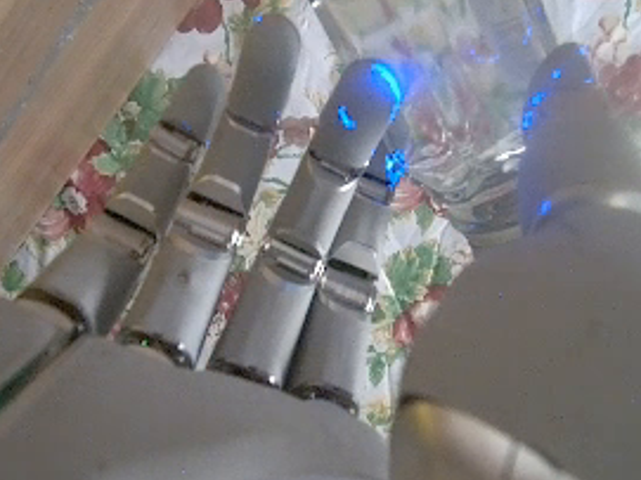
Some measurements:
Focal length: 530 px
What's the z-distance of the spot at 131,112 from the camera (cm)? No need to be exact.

About 59 cm.

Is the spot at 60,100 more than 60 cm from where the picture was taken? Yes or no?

No.

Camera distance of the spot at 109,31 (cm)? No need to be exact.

About 39 cm.

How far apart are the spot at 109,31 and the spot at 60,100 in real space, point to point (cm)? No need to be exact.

About 6 cm.

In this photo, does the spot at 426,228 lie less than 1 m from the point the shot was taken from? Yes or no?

Yes.

